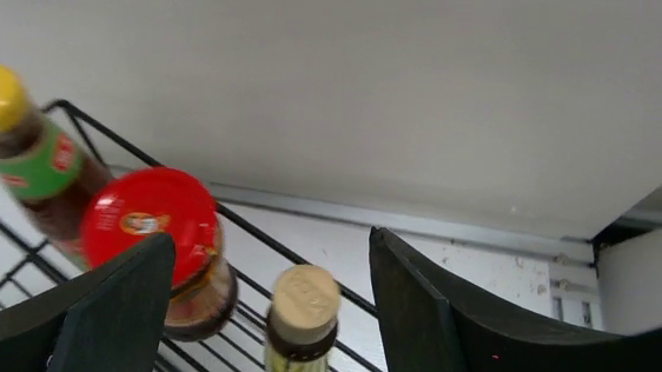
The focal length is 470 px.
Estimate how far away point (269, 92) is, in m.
0.417
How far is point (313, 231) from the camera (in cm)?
53.0
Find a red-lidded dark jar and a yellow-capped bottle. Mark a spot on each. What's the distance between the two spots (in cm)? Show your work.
Red-lidded dark jar: pixel (152, 200), depth ≈ 23.0 cm
Yellow-capped bottle: pixel (45, 170), depth ≈ 22.8 cm
Offset across the image ≈ 5.5 cm
Depth offset = 23.0 − 22.8 = 0.2 cm
Total distance = √(offset across the image² + depth offset²) = √(5.5² + 0.2²) = 5.5 cm
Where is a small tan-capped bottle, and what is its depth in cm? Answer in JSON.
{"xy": [302, 317], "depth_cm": 18.5}
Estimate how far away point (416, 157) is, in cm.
45.7
